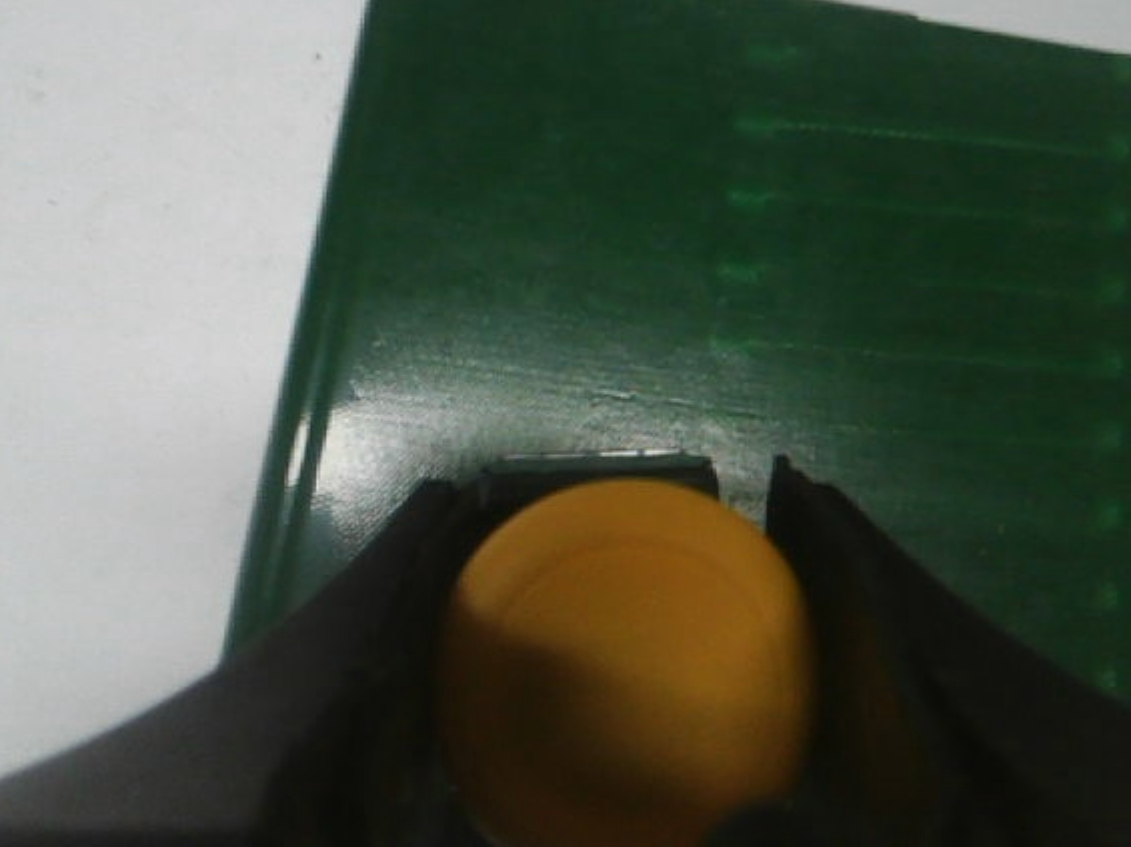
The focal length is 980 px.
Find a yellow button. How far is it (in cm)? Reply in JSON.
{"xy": [627, 695], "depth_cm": 9.5}
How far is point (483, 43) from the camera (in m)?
0.194
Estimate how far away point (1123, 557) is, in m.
0.185
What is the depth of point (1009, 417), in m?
0.189
